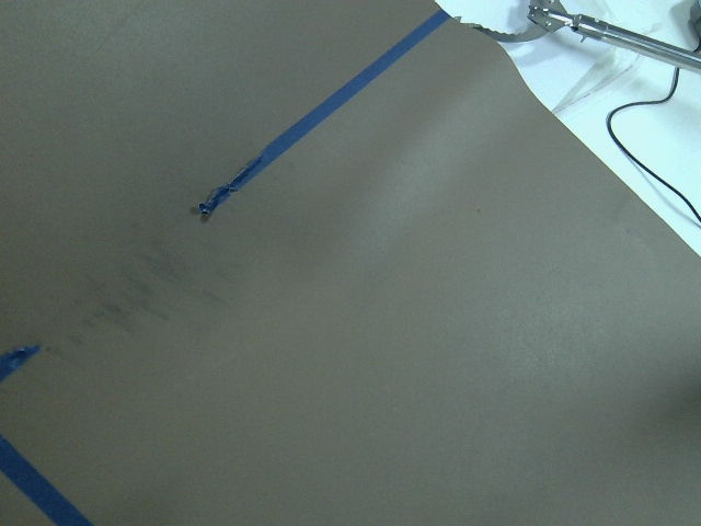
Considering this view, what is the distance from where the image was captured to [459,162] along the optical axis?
0.357 m

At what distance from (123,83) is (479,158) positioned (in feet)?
0.776

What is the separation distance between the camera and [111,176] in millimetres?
285

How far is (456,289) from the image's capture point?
0.326 m

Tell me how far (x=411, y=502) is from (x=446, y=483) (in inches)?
0.92

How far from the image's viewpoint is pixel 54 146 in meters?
0.281

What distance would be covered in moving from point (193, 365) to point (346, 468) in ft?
0.324

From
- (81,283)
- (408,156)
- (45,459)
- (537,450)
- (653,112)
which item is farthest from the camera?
(653,112)

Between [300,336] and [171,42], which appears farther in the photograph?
[171,42]

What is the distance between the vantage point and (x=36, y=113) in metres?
0.284

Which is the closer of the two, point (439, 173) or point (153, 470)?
point (153, 470)

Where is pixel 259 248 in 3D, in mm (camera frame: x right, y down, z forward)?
(-54, -10, 297)

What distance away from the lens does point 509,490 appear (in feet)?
0.974

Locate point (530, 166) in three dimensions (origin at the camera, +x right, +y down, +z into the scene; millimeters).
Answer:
(132, -73, 374)

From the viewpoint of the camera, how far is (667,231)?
1.291 ft

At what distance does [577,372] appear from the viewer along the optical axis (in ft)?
1.093

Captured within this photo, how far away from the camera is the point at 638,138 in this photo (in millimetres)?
570

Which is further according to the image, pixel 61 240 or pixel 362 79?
pixel 362 79

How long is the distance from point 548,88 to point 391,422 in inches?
16.52

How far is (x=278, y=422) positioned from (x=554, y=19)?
50.8cm

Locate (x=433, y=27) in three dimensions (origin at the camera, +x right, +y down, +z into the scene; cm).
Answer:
(6.3, -18.1, 38.8)

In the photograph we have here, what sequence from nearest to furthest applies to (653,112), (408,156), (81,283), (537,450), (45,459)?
(45,459) < (81,283) < (537,450) < (408,156) < (653,112)

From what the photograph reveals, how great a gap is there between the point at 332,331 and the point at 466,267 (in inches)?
3.97
